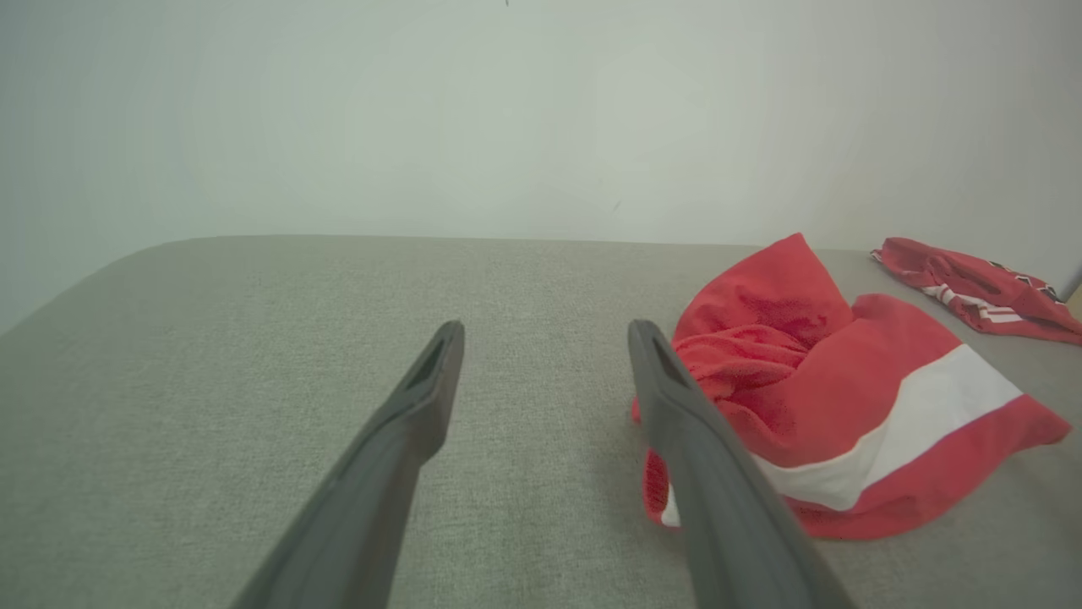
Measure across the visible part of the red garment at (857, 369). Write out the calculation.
True size ≈ 17.6 cm
Edges: (768, 248), (955, 502)
Size in pixels = √((955 − 768)² + (502 − 248)²) = 315 px
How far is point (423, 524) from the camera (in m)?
0.18
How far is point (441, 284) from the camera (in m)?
0.35
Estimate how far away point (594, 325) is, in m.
0.31
